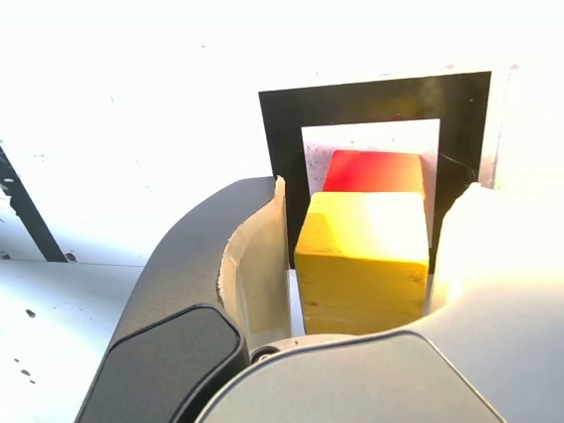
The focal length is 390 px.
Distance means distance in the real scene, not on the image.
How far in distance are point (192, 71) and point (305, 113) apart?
0.185 feet

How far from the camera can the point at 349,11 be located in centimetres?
15.4

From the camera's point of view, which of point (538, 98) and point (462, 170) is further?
point (462, 170)

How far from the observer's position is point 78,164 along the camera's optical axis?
0.230 meters

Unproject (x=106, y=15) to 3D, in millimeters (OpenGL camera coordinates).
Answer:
(-80, 90, -177)

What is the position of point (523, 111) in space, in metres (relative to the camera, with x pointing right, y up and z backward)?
(0.099, 0.041, -0.159)

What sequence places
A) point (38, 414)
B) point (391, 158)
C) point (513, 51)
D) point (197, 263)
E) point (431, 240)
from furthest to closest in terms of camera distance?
1. point (38, 414)
2. point (431, 240)
3. point (391, 158)
4. point (513, 51)
5. point (197, 263)

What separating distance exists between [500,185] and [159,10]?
0.172 meters

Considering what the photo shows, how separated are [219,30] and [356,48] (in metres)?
0.059

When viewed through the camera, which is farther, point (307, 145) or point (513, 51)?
point (307, 145)

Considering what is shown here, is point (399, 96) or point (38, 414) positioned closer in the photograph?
point (399, 96)

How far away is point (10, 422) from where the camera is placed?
494 millimetres

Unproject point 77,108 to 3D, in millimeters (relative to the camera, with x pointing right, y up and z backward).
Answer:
(-110, 55, -208)

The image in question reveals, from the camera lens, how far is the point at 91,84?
0.198 meters

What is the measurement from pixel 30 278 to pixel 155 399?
0.306 meters

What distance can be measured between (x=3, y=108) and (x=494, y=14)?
250mm

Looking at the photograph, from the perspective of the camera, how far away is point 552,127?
0.523ft

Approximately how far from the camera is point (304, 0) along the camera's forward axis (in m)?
0.156

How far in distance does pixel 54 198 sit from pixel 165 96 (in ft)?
0.386

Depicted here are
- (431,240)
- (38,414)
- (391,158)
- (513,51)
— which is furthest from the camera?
(38,414)

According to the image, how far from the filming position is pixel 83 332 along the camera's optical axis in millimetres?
332

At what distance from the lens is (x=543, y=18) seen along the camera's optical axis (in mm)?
141

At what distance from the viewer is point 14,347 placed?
378 millimetres
